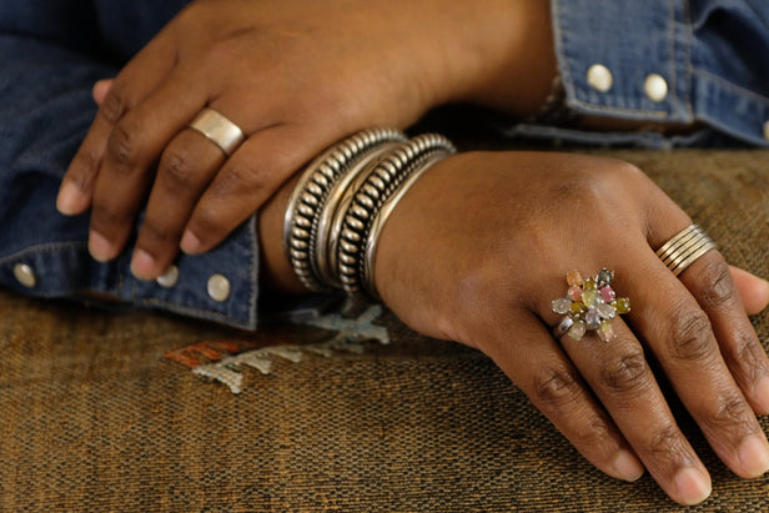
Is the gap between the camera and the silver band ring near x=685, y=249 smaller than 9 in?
no
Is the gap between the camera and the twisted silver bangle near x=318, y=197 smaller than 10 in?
no
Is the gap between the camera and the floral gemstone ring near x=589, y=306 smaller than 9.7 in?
no
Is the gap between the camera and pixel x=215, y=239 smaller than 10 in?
no
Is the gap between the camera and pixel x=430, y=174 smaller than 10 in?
no
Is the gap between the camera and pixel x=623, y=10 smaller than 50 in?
yes
